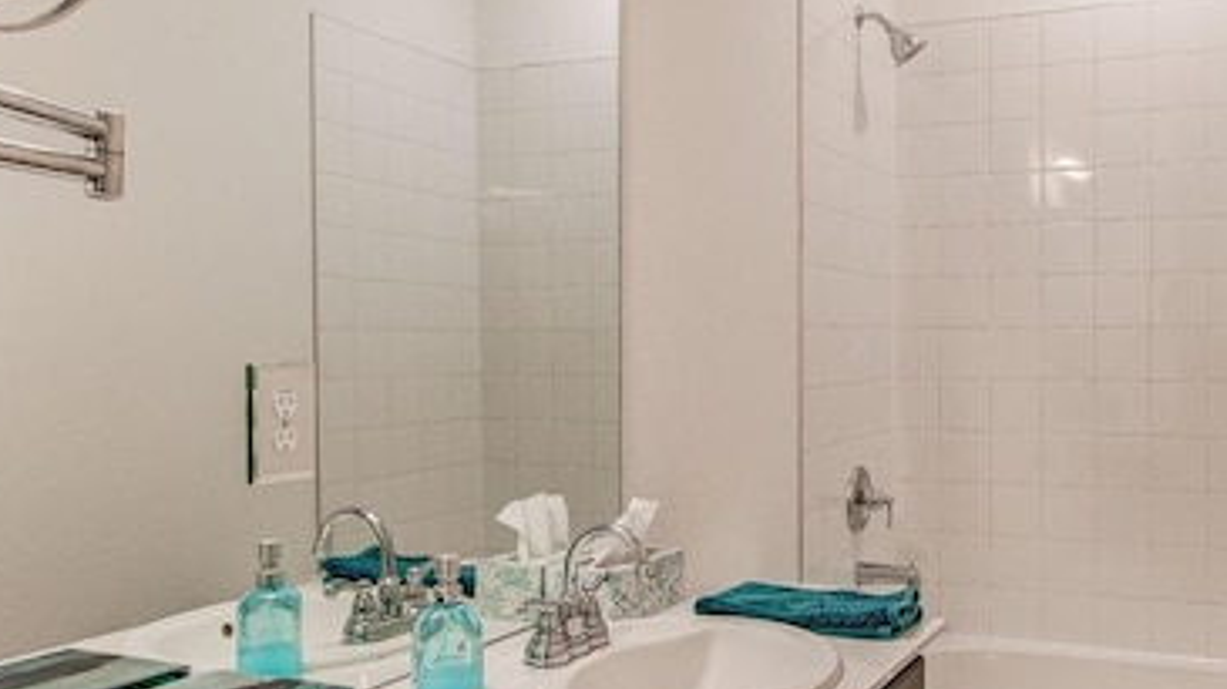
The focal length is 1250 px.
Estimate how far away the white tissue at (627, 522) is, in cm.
205.9
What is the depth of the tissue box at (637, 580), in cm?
210.5
